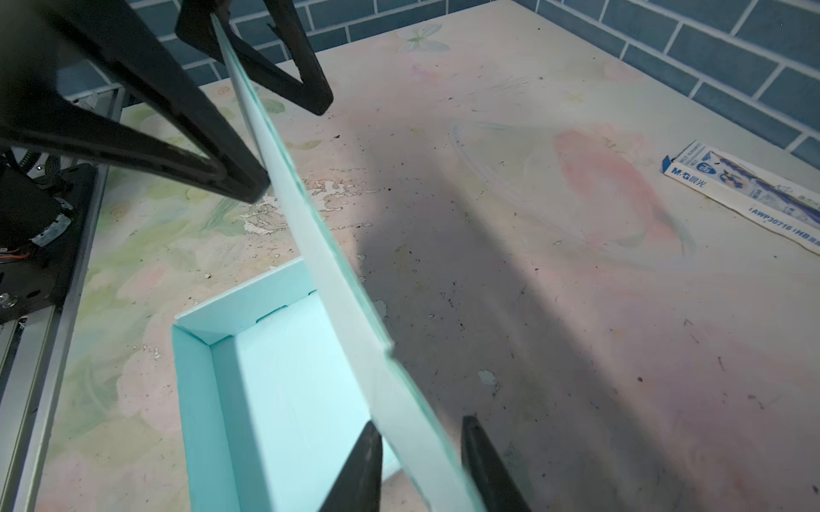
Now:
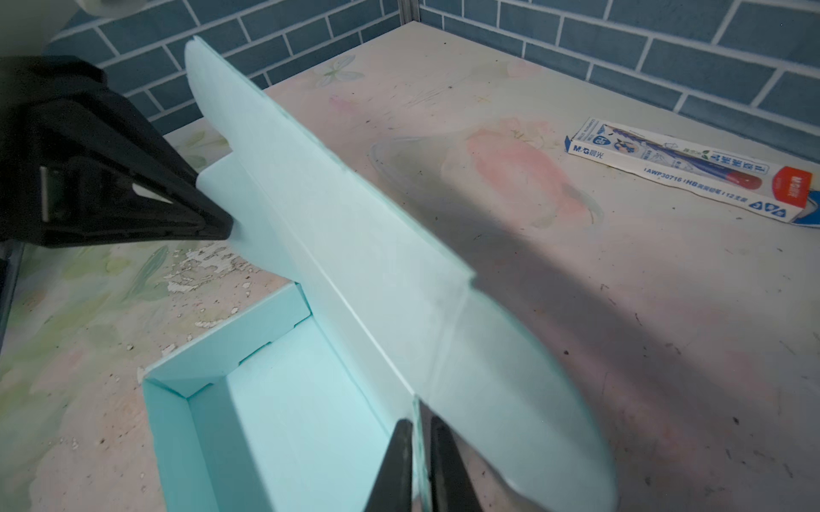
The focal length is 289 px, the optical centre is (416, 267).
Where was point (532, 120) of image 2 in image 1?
[627, 130]
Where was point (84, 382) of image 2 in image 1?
[165, 299]
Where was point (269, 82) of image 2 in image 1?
[349, 38]
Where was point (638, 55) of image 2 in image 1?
[760, 82]
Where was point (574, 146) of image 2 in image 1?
[674, 168]
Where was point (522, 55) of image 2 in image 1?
[620, 57]
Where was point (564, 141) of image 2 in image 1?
[662, 160]
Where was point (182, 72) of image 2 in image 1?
[266, 13]
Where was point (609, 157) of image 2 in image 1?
[712, 187]
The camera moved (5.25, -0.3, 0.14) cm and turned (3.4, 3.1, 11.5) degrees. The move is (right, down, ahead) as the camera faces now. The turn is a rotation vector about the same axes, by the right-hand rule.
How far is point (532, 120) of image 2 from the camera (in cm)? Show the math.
In image 1: (627, 130)
Lens distortion: small, but non-square pixels can throw off triangulation
Depth ~ 36.6 cm
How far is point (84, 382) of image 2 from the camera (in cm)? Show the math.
In image 1: (165, 299)
Lens distortion: small
Corrected for the turn = (165, 299) rotated by (-3.4, -3.1, -11.5) degrees = (147, 373)
Disparity in x = 147 - 84 = 63 px
Pixels from centre = 147 - 416 = -269 px
Depth = (focal length * move right - pixels from centre * move ahead) / disparity = (289 * 5.25 - (-269) * 0.14) / 63 = (1517.25 - (-37.66)) / 63 = 1554.91 / 63 = 24.7 cm
